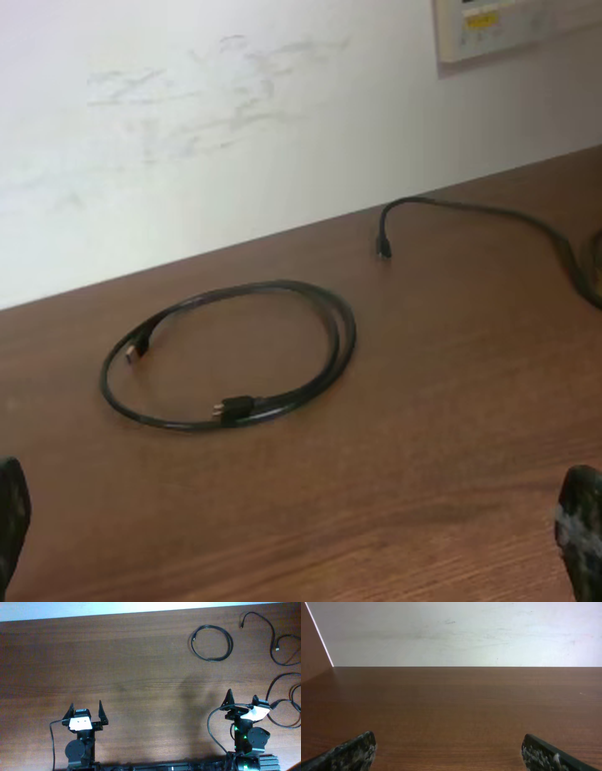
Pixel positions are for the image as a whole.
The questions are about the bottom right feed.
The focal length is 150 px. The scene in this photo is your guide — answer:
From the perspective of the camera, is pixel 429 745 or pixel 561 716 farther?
pixel 561 716

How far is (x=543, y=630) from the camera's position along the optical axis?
534 millimetres

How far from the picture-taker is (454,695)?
44.6 cm

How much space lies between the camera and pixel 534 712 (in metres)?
0.375

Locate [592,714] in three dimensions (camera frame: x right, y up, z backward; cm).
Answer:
(33.5, -6.6, -36.3)

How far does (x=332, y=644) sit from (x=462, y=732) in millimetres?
631

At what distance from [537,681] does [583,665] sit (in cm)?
25.3

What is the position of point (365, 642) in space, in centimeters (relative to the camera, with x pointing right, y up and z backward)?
(-33.7, 17.5, -59.0)

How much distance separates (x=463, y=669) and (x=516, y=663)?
8.20 inches

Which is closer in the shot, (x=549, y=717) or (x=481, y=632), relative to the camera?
(x=549, y=717)

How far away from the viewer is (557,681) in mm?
503

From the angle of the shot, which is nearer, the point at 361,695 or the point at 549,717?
the point at 549,717

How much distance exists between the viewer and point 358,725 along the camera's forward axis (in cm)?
34.5

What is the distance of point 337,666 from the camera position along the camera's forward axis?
65.2 cm

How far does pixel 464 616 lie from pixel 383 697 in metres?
0.375

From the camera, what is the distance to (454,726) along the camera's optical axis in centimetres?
33.9

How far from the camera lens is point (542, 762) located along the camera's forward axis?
0.078 meters
